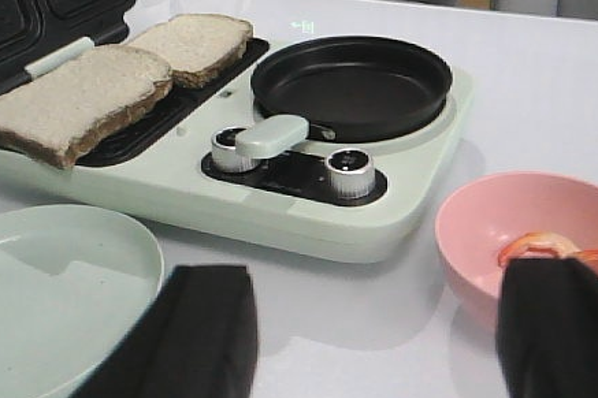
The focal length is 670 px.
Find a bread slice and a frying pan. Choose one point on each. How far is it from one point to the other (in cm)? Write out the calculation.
Bread slice: pixel (54, 118), depth ≈ 48.8 cm
Frying pan: pixel (363, 88), depth ≈ 58.2 cm
Gap across the image ≈ 22.4 cm
Depth gap = 58.2 − 48.8 = 9.4 cm
Distance = √(gap across the image² + depth gap²) = √(22.4² + 9.4²) = 24.3 cm
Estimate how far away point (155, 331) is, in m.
0.085
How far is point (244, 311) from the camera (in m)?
0.095
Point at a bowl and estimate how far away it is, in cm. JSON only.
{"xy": [494, 209], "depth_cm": 45.2}
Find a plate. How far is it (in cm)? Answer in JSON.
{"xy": [39, 289], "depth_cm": 44.0}
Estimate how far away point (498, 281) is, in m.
0.436
